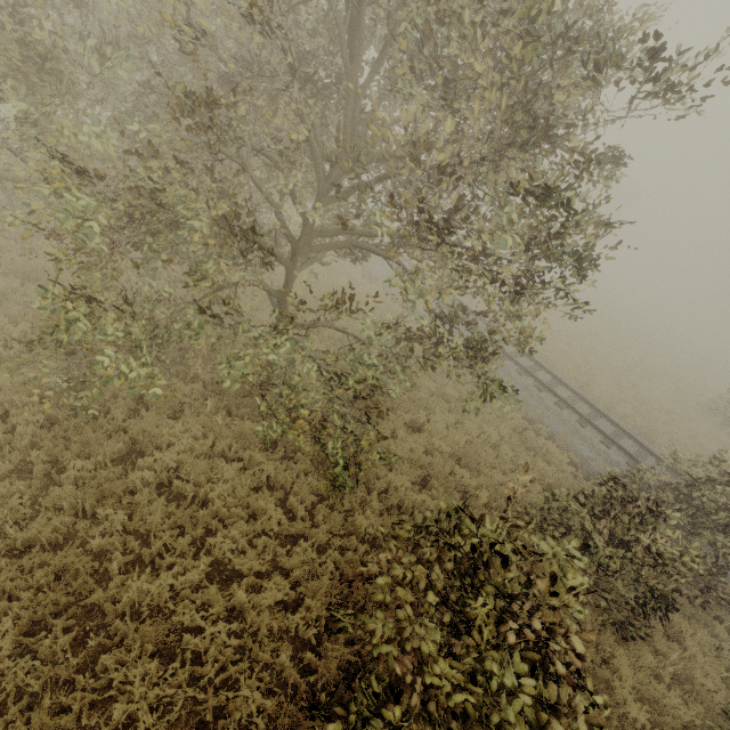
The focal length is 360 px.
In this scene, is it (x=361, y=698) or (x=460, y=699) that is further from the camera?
(x=361, y=698)

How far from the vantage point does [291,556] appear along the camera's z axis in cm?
675

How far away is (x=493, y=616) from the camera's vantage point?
12.7 feet

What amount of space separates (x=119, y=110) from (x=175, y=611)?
402 inches

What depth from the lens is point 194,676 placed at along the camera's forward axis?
5012mm

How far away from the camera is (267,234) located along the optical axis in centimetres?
768

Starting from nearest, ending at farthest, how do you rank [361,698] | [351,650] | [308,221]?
[361,698] < [351,650] < [308,221]

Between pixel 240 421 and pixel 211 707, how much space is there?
15.0ft

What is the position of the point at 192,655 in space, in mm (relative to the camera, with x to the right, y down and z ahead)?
(-2450, 4116, 5176)

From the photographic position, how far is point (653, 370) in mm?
23859

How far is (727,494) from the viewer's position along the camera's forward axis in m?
8.49

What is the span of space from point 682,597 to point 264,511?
10.3m

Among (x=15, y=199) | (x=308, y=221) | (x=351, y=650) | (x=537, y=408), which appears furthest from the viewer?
(x=537, y=408)

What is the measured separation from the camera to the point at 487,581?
4.06 m

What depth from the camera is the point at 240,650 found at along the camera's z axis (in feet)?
17.7

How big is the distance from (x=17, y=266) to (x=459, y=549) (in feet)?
40.3

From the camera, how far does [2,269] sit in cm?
948

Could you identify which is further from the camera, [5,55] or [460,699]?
[5,55]

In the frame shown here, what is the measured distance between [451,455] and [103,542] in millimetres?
8165

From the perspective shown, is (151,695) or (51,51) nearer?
(151,695)

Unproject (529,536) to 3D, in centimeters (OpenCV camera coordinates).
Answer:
(208, 216, 460)

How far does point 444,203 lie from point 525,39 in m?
1.81
